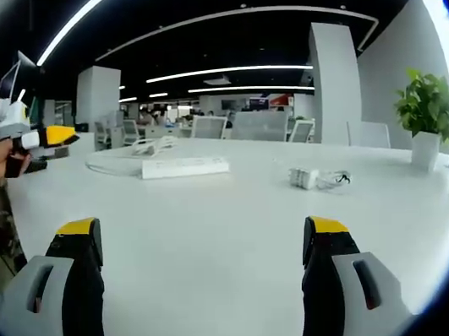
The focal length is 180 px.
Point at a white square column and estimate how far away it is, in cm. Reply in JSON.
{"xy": [98, 83], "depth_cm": 393.0}
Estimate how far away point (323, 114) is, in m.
2.175
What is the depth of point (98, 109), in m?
3.966
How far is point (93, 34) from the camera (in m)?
2.633
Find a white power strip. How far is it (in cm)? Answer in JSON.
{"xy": [177, 167], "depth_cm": 39.2}
